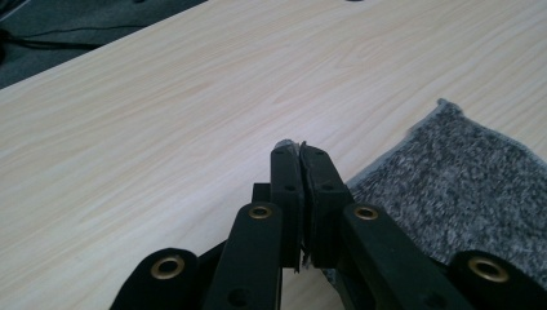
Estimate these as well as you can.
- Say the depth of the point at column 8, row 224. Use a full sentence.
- The point at column 8, row 224 is at a depth of 212 millimeters.
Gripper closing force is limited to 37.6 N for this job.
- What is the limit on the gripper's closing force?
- The closing force is limited to 37.6 N.
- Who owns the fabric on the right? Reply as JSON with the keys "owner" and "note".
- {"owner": null, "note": "The photo can't show who owns the fabric."}
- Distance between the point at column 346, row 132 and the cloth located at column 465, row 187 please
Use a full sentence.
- Measured point to point, the point at column 346, row 132 and the cloth located at column 465, row 187 are 96 millimeters apart.
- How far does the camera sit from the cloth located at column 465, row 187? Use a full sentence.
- The cloth located at column 465, row 187 sits 207 millimeters from the camera.
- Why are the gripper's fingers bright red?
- The gripper's fingers aren't red; they are black.
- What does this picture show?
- A black gripper reaches over a pale wood-grain surface, with a fuzzy grey cloth lying on the right and a dark floor with a cable at the top left.
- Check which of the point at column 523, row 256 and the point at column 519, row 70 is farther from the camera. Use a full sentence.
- Comparing how far the point at column 523, row 256 and the point at column 519, row 70 are from the camera, the farther is the point at column 519, row 70.
